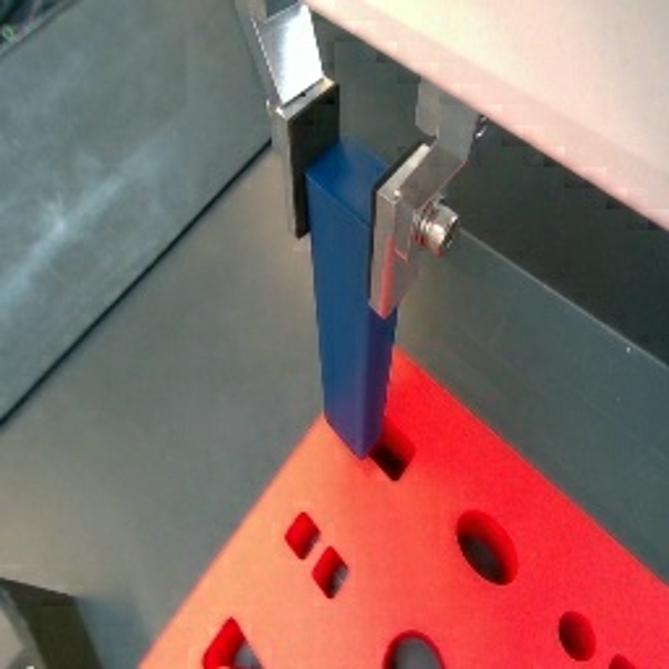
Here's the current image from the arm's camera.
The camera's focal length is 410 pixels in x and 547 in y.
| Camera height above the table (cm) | 31 |
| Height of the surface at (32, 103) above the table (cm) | 11 |
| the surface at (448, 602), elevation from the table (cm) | 5 |
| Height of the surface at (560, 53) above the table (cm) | 27 |
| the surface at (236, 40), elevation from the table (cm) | 7 |
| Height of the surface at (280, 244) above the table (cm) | 0 |
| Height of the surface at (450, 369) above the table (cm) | 0 |
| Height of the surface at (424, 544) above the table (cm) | 5 |
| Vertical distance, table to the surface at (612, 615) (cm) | 5 |
